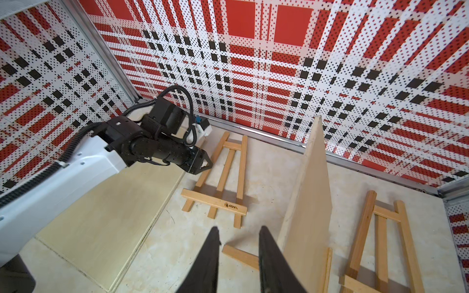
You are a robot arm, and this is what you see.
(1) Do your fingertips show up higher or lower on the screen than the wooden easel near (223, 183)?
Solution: In the photo, the fingertips appear lower than the wooden easel near (223, 183).
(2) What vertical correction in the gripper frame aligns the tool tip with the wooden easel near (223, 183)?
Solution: It's 242 mm down.
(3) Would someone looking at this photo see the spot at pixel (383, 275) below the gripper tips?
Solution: Yes.
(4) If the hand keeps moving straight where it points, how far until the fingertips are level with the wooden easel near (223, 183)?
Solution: 346 mm from the fingertips.
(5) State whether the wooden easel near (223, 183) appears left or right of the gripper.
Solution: For the wooden easel near (223, 183), it's left.
